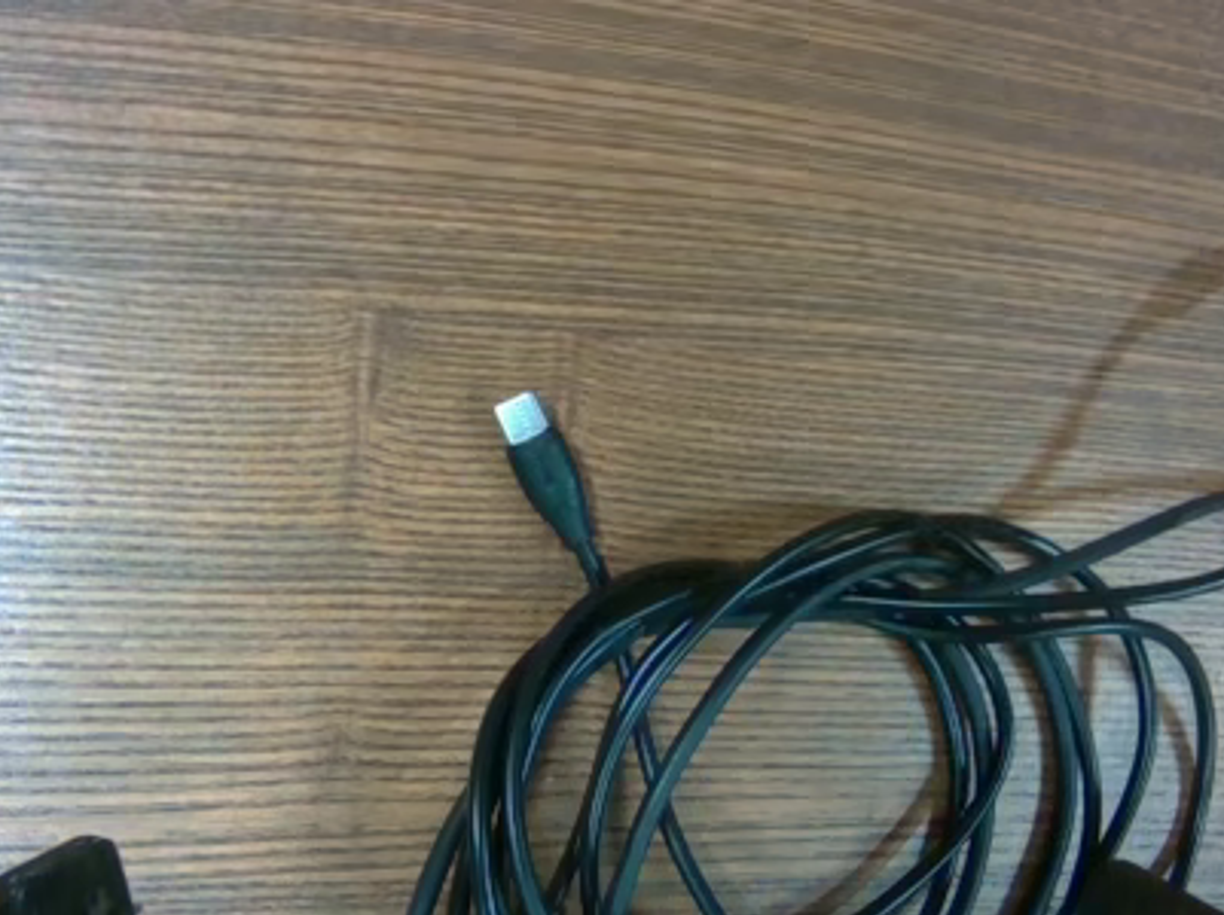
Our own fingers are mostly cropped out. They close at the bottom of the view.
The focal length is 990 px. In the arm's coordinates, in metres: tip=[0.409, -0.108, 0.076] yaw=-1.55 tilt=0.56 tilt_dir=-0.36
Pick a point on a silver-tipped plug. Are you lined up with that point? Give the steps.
Silver-tipped plug: at (526, 428)
Where the gripper would land: (515, 785)
Error right in the picture: about 0.002 m
Error up in the picture: about 0.060 m
Picture right, in the arm's axes = (cos(yaw), sin(yaw)) = (cos(-1.55), sin(-1.55)) = (0.021, -1.000)
Picture up, in the arm's axes = (-sin(yaw), cos(yaw)) = (1.000, 0.021)
Move = error right * picture right + error up * picture up = 0.002 * (0.021, -1.000) + 0.060 * (1.000, 0.021) = (0.060, -0.001) m
Goal = tip + move = (0.409, -0.108) + (0.060, -0.001) = (0.469, -0.109) m
Length of the move = sqrt(0.060^2 + (-0.001)^2) = 0.060 m
Lined up (within 0.02 m)? 0.060 >= 0.02, so no
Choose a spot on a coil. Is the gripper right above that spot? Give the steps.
Coil: at (825, 800)
Where the gripper would land: (515, 785)
Error right in the picture: about 0.065 m
Error up in the picture: about -0.009 m
Picture right, in the arm's axes = (cos(yaw), sin(yaw)) = (cos(-1.55), sin(-1.55)) = (0.021, -1.000)
Picture up, in the arm's axes = (-sin(yaw), cos(yaw)) = (1.000, 0.021)
Move = error right * picture right + error up * picture up = 0.065 * (0.021, -1.000) + (-0.009) * (1.000, 0.021) = (-0.008, -0.065) m
Goal = tip + move = (0.409, -0.108) + (-0.008, -0.065) = (0.401, -0.173) m
Length of the move = sqrt((-0.008)^2 + (-0.065)^2) = 0.065 m
Lined up (within 0.02 m)? 0.065 >= 0.02, so no
